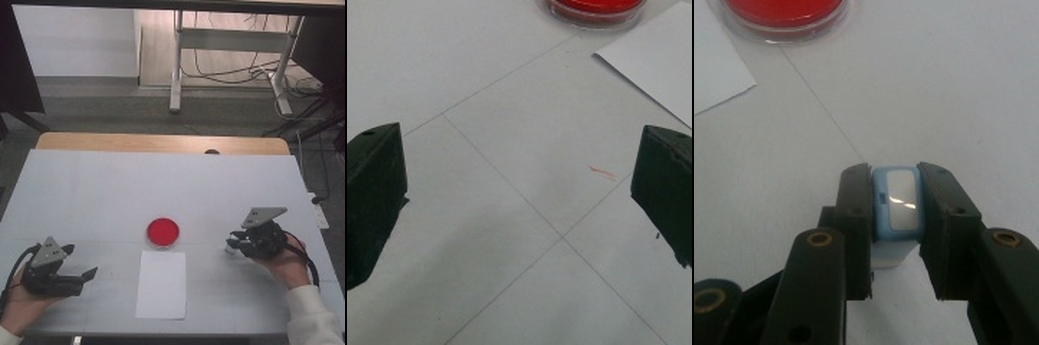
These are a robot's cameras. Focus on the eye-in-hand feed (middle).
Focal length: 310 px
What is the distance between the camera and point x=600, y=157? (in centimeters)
about 16.6 centimeters
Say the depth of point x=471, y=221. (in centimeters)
about 14.1 centimeters
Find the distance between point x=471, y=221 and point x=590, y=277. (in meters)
about 0.057 meters
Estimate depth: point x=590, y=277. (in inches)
about 5.3 inches
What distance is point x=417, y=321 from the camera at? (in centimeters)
about 11.8 centimeters
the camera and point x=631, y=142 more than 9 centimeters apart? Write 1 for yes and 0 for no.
1
